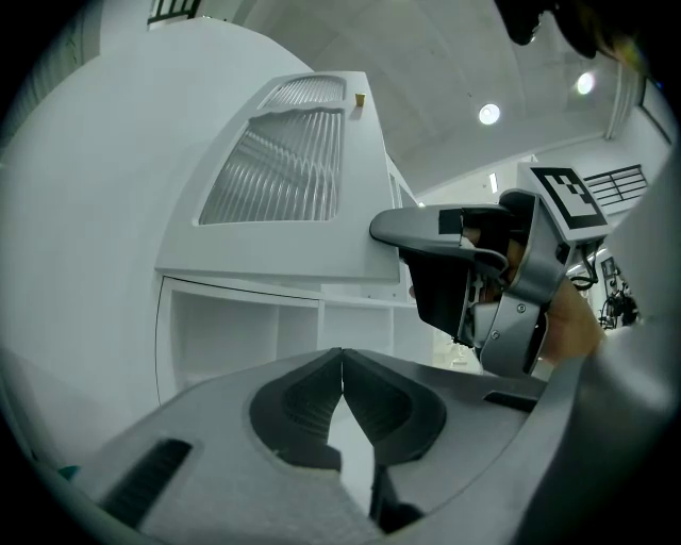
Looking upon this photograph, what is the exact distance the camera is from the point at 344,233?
0.141 meters

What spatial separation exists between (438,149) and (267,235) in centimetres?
544.9

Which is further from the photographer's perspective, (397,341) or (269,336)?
(397,341)

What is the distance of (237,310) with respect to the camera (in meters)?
0.404

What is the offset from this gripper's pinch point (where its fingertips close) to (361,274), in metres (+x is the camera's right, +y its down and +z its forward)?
(0.010, -0.050, 0.028)

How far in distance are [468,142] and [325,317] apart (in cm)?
574.3

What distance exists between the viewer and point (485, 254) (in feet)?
0.268

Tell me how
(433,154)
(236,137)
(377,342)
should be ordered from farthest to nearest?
(433,154), (377,342), (236,137)

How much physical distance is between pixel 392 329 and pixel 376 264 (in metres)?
0.901

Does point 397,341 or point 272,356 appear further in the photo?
point 397,341

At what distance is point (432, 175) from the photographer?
3.759m

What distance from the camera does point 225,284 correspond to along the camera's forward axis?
0.212 m

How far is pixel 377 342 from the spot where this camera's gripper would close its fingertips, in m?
0.783

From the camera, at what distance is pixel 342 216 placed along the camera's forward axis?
145 mm

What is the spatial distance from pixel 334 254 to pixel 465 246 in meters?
0.099

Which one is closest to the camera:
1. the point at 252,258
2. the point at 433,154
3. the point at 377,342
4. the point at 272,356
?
the point at 252,258

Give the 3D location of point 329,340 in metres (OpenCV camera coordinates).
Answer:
(-0.046, 0.274, 0.601)

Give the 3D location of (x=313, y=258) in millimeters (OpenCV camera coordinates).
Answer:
(-24, -11, 137)

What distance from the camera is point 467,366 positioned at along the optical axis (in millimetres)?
1047

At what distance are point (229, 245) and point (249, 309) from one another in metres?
0.352

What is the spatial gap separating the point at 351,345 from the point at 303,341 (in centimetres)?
39.9

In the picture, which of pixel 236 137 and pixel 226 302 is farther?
pixel 226 302

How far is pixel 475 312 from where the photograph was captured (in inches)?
3.34

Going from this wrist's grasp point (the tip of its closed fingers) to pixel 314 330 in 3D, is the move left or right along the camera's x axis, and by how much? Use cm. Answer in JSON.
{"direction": "left", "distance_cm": 6.2}

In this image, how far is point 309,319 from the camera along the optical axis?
0.339 metres

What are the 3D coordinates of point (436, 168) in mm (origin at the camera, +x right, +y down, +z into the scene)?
(2667, -2836, 3651)

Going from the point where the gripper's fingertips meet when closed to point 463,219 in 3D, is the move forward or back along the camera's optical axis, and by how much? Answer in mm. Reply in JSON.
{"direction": "back", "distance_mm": 21}
